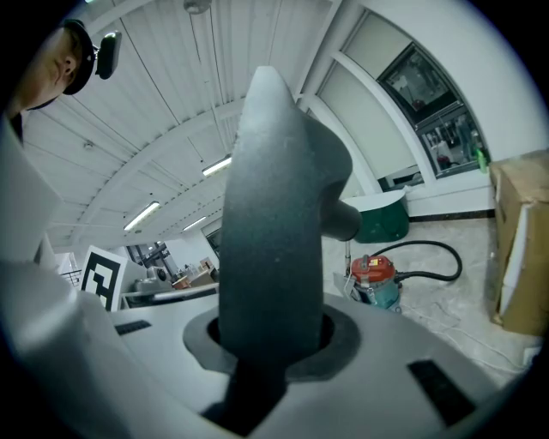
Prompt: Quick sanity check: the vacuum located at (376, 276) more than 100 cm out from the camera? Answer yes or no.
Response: No

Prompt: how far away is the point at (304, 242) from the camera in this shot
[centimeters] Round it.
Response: Around 5 cm

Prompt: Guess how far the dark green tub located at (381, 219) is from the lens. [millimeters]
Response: Around 1306 mm

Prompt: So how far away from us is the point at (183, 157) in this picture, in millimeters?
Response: Around 1989 mm

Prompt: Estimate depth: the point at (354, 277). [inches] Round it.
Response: Around 30 in

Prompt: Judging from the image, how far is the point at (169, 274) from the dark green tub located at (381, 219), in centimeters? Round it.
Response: Around 946 cm

